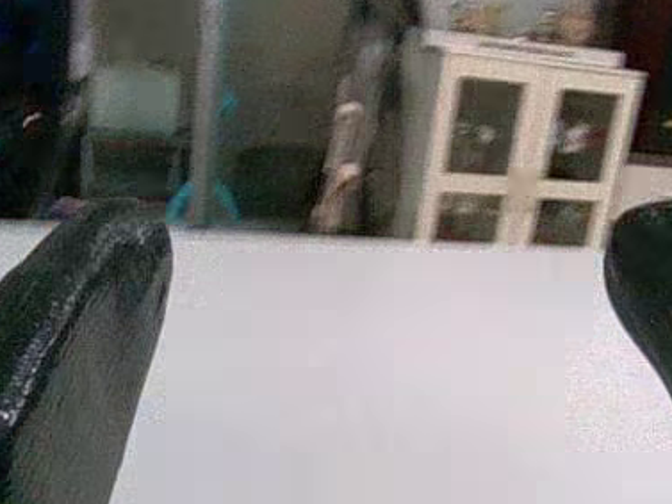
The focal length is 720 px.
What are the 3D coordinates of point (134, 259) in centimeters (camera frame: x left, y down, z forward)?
(2.4, 0.1, 8.8)

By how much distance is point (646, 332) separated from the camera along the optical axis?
0.098 meters

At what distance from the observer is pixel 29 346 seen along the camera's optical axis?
66mm

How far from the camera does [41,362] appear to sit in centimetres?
6.5

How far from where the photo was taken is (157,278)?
98 mm

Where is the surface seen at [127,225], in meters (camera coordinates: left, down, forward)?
(0.025, -0.003, 0.089)

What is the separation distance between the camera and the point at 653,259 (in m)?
0.094

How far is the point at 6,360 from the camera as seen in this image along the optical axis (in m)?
0.064

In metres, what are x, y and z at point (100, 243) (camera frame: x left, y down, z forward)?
(0.027, -0.001, 0.082)

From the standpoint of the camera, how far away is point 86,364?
0.240 ft

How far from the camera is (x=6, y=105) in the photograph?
96.9 centimetres

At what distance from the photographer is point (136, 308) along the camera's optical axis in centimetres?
9.0
